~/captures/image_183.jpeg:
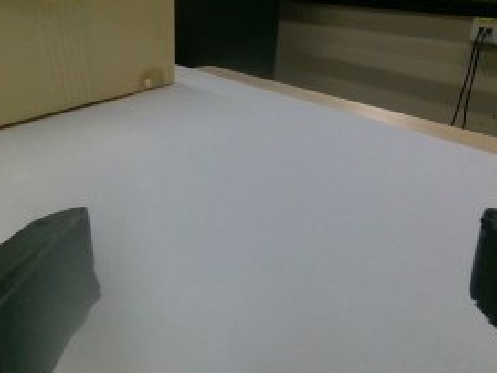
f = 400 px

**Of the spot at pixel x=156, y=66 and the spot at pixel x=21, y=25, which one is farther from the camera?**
The spot at pixel x=156, y=66 is the farther one.

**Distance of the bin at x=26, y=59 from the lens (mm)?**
About 430 mm from the camera.

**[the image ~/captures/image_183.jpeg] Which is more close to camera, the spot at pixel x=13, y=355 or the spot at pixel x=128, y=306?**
The spot at pixel x=13, y=355 is in front.

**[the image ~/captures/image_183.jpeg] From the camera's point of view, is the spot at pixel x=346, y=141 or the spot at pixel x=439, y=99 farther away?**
That would be the spot at pixel x=439, y=99.

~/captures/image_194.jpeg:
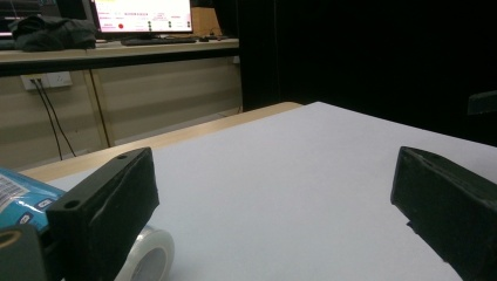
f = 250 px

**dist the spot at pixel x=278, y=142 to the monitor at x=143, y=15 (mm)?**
Around 1405 mm.

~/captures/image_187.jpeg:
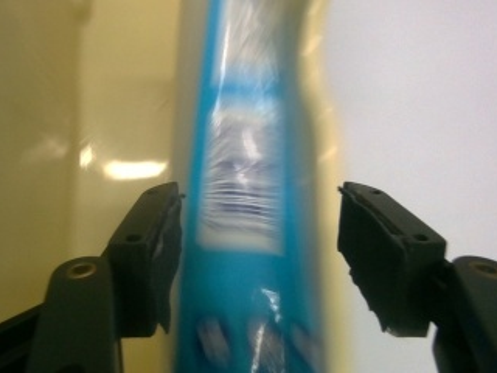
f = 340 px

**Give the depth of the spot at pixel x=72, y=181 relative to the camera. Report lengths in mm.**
It's 261 mm away.

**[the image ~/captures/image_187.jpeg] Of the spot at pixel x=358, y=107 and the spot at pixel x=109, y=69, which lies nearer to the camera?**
That's the spot at pixel x=109, y=69.

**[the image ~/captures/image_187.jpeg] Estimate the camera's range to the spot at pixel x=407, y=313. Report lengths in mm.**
77 mm.

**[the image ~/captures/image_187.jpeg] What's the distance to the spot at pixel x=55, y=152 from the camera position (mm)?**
I'd estimate 238 mm.

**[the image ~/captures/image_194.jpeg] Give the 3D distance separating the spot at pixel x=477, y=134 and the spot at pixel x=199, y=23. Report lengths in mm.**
I get 1649 mm.

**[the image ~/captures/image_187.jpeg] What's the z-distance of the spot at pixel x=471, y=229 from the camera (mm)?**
It's about 352 mm away.

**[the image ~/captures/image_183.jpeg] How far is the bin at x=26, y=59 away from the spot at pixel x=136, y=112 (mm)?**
I'd say 128 mm.

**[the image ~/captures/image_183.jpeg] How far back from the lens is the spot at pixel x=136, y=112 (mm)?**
Looks like 490 mm.

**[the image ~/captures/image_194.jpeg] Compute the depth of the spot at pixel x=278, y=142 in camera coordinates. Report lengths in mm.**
Maybe 442 mm.

